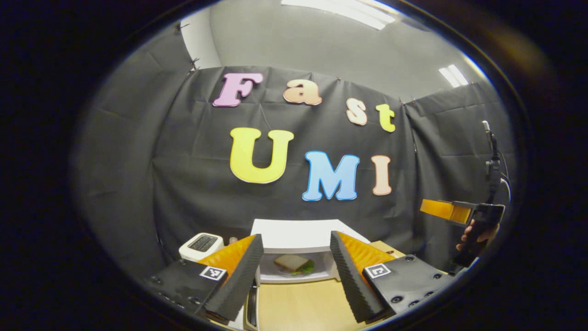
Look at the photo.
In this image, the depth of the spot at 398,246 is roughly 81.2 centimeters.
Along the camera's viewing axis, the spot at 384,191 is 88.9 centimeters out.
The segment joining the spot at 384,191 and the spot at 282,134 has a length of 81.3 centimeters.
